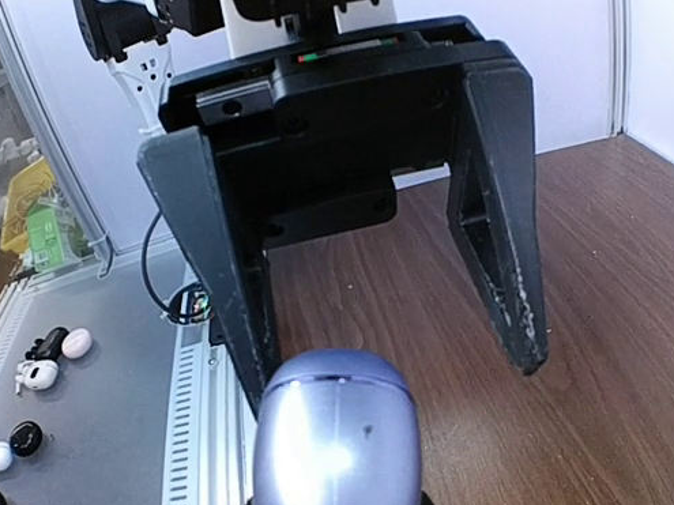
Check the photo: how much farther is pixel (425, 426) than pixel (478, 270)? [cm] Leave out the unit. -> 26
Check the photo: how much farther is pixel (651, 70) than pixel (233, 277)? [cm] Leave out the unit. -> 56
Check the photo: how much farther is pixel (75, 347) than pixel (350, 115)? [cm] Leave out the unit. -> 44
At what distance from the camera does pixel (90, 252) appear? [cm] Leave out the unit. -> 79
how far between pixel (425, 426) and pixel (75, 347)
[cm] Leave out the unit. -> 47
how far is it pixel (233, 277) to pixel (90, 252)
[cm] Leave out the unit. -> 82
